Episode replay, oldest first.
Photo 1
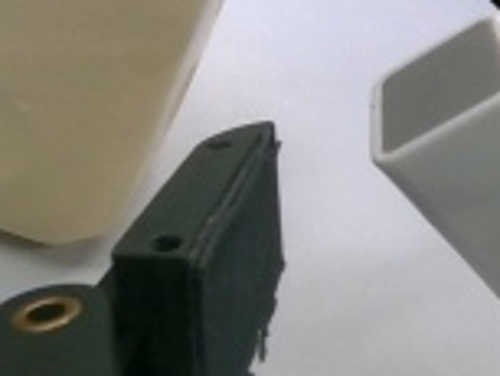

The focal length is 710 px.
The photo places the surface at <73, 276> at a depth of 9.2 in.
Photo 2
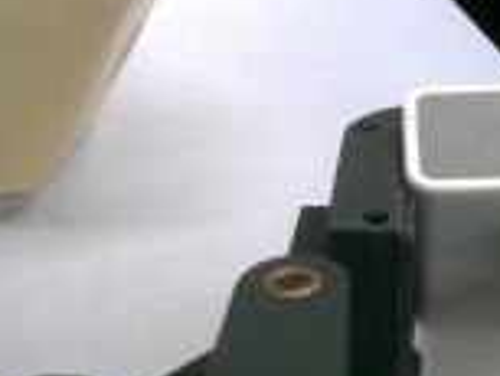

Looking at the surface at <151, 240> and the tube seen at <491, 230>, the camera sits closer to the tube seen at <491, 230>.
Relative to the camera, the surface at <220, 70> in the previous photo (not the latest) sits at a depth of 13.5 in.
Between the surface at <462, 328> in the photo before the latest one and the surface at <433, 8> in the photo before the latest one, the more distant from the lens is the surface at <433, 8> in the photo before the latest one.
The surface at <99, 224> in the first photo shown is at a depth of 9.0 in.
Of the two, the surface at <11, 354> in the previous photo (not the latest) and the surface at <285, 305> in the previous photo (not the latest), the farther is the surface at <285, 305> in the previous photo (not the latest).
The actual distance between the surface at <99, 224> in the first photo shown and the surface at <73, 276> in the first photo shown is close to 0.7 in.
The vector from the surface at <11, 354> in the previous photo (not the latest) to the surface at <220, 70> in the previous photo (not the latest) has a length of 11.1 in.
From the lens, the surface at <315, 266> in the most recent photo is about 2.9 in away.
